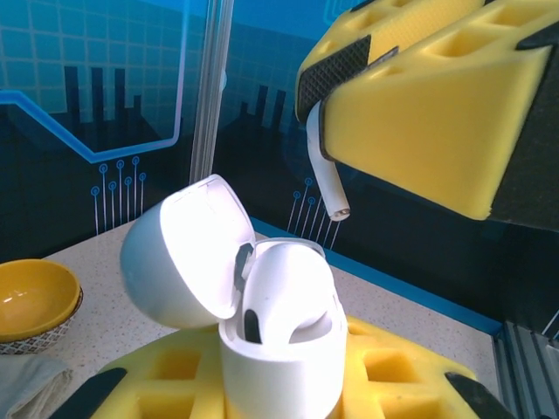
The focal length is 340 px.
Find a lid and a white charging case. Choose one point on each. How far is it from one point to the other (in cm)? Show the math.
Lid: pixel (178, 263), depth ≈ 4.5 cm
White charging case: pixel (279, 350), depth ≈ 4.8 cm
Difference across the image ≈ 1.9 cm
Depth difference = 4.8 − 4.5 = 0.3 cm
Straight-line distance = √(difference across the image² + depth difference²) = √(1.9² + 0.3²) = 1.9 cm
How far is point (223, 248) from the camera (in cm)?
6.2
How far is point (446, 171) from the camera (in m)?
0.069
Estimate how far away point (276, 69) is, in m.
0.697
